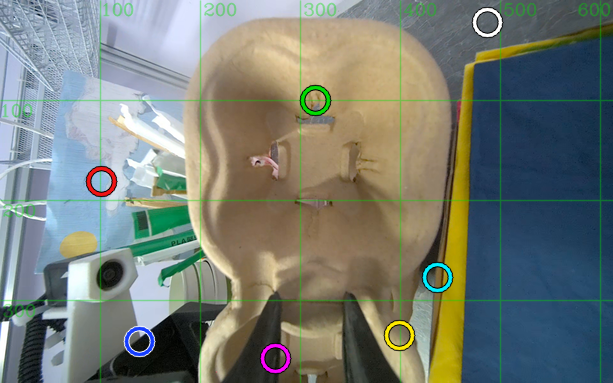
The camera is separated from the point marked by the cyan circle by 15 centimetres.
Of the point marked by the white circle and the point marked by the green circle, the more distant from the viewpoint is the point marked by the white circle.
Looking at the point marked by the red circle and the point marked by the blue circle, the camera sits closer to the point marked by the blue circle.
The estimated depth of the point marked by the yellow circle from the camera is 8 centimetres.
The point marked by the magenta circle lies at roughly 7 centimetres from the camera.
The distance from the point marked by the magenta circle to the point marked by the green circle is 9 centimetres.
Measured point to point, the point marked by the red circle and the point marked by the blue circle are 18 centimetres apart.
